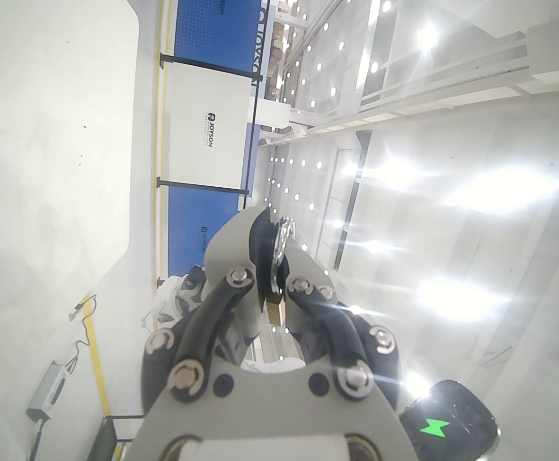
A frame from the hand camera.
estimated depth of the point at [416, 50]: 10.1 feet
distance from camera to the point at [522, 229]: 6.4 feet
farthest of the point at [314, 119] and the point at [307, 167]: the point at [307, 167]
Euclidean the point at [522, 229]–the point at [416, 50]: 9.3 feet
